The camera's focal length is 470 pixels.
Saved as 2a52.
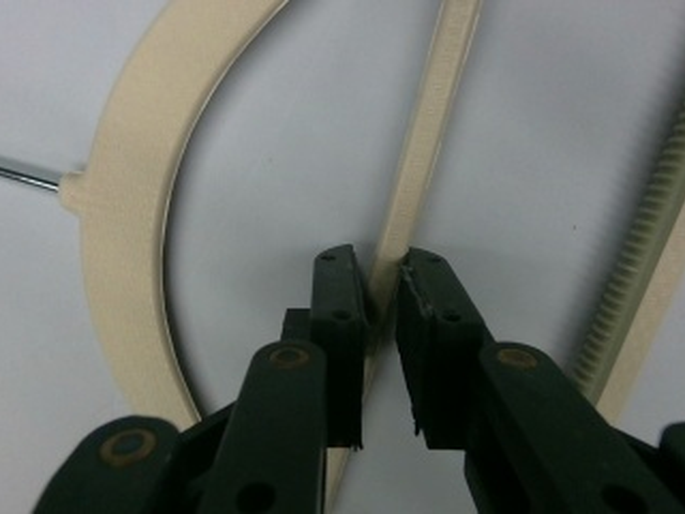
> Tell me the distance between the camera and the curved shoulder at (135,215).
0.107 m.
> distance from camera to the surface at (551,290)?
0.110 m.
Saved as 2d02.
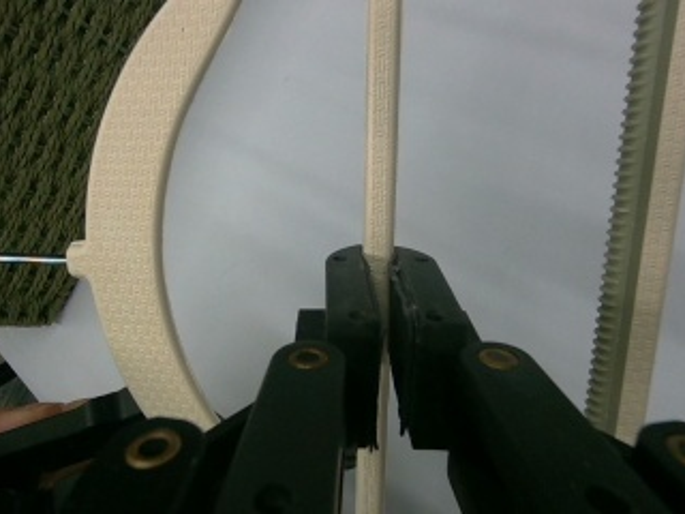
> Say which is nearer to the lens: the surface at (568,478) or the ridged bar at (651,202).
The surface at (568,478).
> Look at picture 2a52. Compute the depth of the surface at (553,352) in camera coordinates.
0.114 m.
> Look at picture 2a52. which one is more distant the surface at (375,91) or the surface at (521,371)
The surface at (375,91).
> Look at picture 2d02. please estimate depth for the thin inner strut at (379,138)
0.090 m.
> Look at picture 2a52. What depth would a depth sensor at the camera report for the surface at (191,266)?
0.110 m.
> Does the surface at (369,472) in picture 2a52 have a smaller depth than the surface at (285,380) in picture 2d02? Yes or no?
No.
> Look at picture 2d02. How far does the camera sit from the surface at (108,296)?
0.087 m.
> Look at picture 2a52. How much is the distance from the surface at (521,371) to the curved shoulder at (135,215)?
0.088 m.
